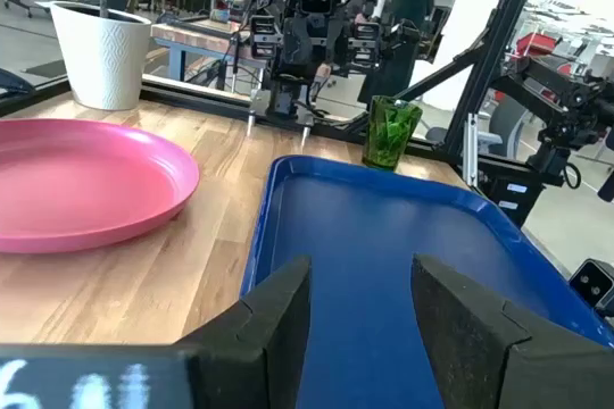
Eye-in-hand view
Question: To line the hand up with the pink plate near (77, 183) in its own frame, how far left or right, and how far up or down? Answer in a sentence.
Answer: The in-plane displacement from the gripper axis to the pink plate near (77, 183) amounts to 11.6 inches to the left and 2.2 inches down.

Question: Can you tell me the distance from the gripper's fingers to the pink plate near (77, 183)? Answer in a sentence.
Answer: The distance separating the pink plate near (77, 183) from the fingertips is 16.4 inches.

